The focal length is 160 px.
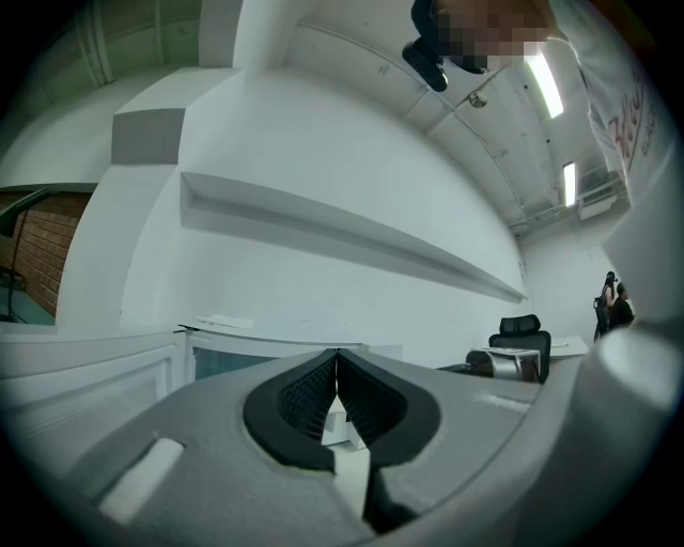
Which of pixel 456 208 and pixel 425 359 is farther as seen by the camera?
pixel 456 208

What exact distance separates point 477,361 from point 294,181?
0.711 m

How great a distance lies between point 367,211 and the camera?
0.687 meters

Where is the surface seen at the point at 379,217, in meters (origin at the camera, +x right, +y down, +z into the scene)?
(0.186, -0.247, 0.709)

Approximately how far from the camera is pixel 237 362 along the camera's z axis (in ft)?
1.423

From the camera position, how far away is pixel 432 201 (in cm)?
98.3

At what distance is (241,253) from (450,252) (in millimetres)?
1156

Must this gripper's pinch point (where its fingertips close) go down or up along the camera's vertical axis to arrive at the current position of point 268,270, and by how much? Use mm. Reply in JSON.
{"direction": "up", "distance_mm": 54}

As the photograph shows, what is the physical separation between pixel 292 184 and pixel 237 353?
583 mm

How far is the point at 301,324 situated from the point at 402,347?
415mm

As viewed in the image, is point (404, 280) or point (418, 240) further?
point (404, 280)

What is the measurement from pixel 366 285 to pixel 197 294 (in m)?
0.729

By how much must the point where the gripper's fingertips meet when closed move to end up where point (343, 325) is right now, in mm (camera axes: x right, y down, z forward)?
(10, 189, 587)

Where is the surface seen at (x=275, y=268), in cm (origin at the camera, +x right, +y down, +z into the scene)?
(-26.2, -1.0, 63.2)

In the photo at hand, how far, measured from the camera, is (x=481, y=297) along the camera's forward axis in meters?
1.328

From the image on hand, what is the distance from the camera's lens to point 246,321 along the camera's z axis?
42.3cm

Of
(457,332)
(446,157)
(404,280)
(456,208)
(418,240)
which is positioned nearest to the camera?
(418,240)

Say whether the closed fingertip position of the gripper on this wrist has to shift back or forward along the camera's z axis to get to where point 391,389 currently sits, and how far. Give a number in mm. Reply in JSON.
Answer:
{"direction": "back", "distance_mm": 50}

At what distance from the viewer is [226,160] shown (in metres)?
0.477

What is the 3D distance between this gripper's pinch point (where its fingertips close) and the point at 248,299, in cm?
57.9

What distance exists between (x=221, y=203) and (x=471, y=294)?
1.930m

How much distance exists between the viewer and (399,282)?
2.900 feet

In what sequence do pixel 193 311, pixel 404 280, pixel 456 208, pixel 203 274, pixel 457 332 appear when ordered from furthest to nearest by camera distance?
pixel 456 208 > pixel 457 332 > pixel 404 280 > pixel 203 274 > pixel 193 311

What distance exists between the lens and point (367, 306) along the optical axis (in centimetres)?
76.6

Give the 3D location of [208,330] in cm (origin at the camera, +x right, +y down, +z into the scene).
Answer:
(-22.2, 10.2, 22.2)

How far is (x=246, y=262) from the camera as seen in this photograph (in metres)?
0.590
